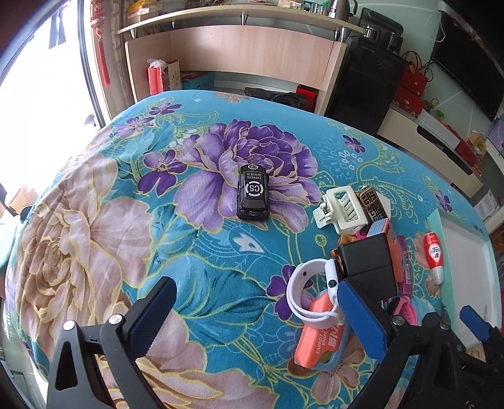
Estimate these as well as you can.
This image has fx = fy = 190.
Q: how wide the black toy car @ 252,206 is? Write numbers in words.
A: Thirty millimetres
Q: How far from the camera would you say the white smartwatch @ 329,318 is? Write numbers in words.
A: One hundred twelve millimetres
